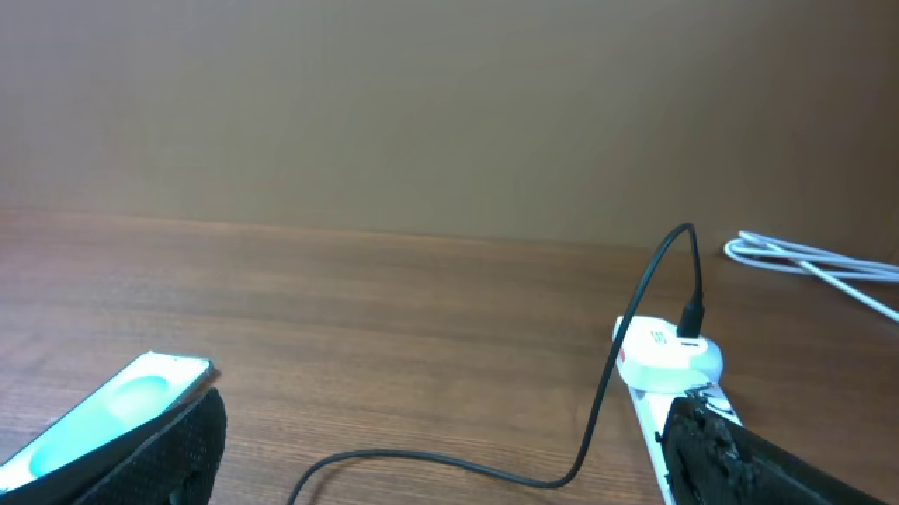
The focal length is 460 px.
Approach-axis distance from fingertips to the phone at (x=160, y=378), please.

21.1 cm

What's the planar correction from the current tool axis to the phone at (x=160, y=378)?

left by 22.7 cm / down by 16.9 cm

